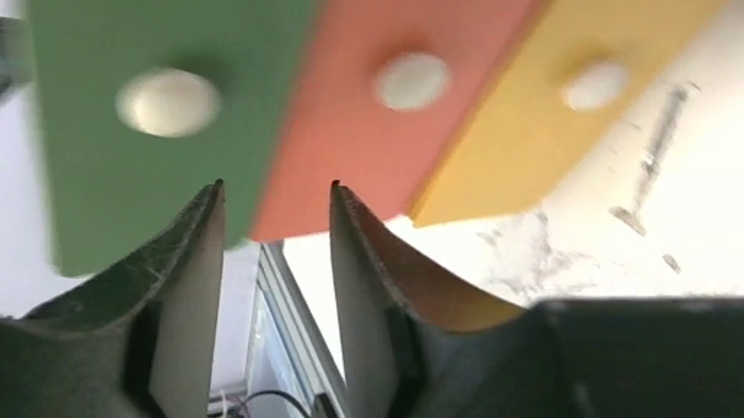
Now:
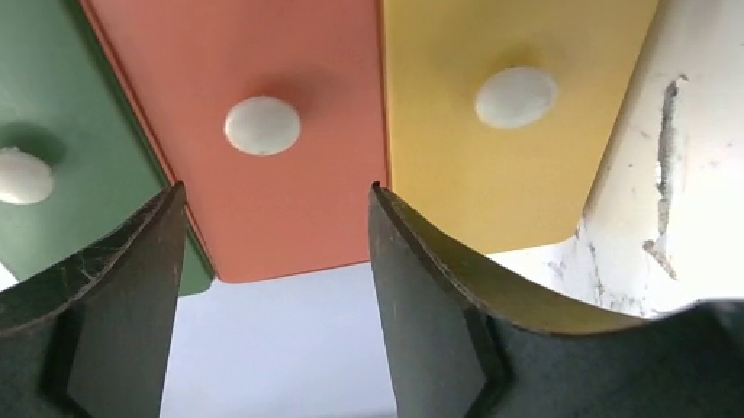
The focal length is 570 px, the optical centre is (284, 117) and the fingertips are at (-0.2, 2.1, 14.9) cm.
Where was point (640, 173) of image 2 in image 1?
[620, 160]
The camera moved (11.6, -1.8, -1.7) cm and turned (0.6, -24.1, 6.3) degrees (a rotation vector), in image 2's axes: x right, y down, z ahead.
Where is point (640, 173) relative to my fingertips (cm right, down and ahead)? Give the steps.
Match in image 1: (620, 160)
Lens distortion: small
Corrected for the turn = (620, 160) rotated by (-0.6, 24.1, -6.3) degrees = (1092, 116)
Disparity in x = 1092 − 640 = 452 px
Pixels from centre = 1092 − 284 = 808 px
Depth = (focal length × move right − pixels from centre × move ahead) ÷ disparity = (570 × 11.6 − 808 × (-1.7)) ÷ 452 = (6612 − (-1373.6)) ÷ 452 = 7985.6 ÷ 452 = 17.7 cm
Right of the camera ≈ 11.2 cm
Down from the camera ≈ 1.8 cm
Offset = (right, down, depth) − fingertips = (11.2, 1.8, 17.7) − (-0.2, 2.1, 14.9) = (11.4, -0.3, 2.8) cm
If I closed now, would that point be between the fingertips? no
